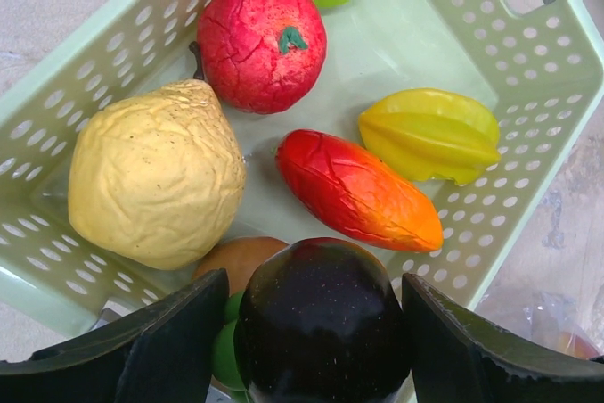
lateral correction for the red fruit seen at (260, 36) = left
finger-to-dark fake fruit seen at (321, 339) gap = 43 millimetres
lateral correction for the green basket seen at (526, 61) = 145 millimetres to the right
